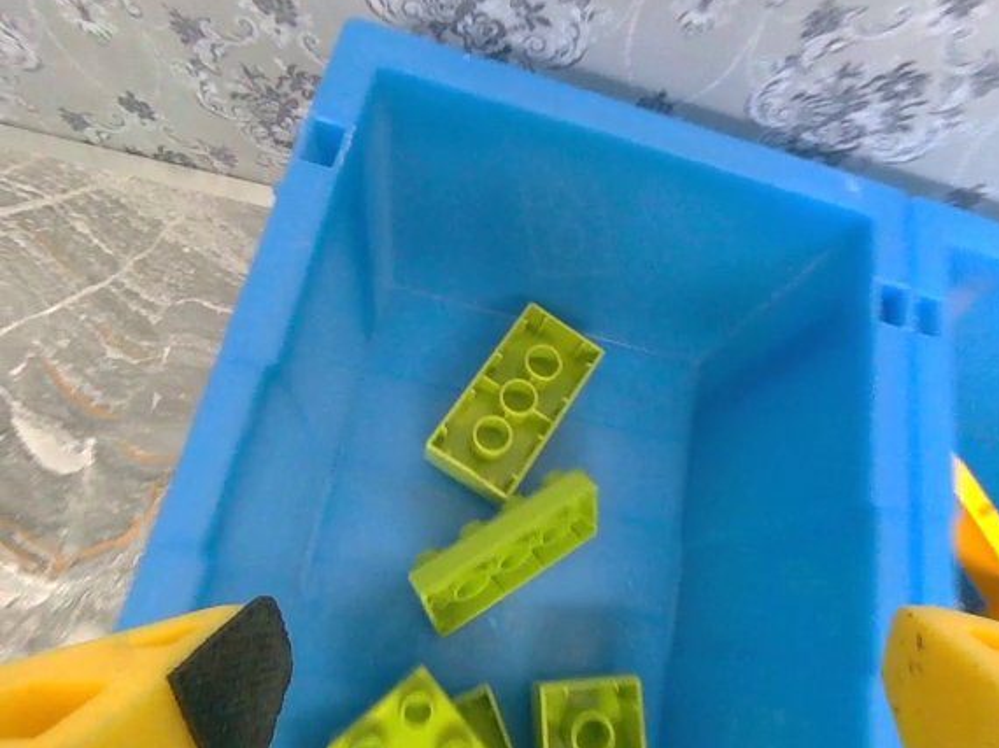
To head to the freshly green brick at pixel (589, 731), should the blue bin at pixel (761, 419) move down or up in the image? -> down
Is the green lego at pixel (500, 424) located right or left of the gripper in the camera view? -> left
quick one: does the blue bin at pixel (761, 419) move right or left to get to the freshly green brick at pixel (589, 731)? -> left
Should the freshly green brick at pixel (589, 731) go down or up in the frame in order to reach the green lego at pixel (500, 424)? -> up
Would 30 millimeters of travel straight ahead put the fingertips further forward than the freshly green brick at pixel (589, 731)? Write 1 for yes and 0 for no. -> 0
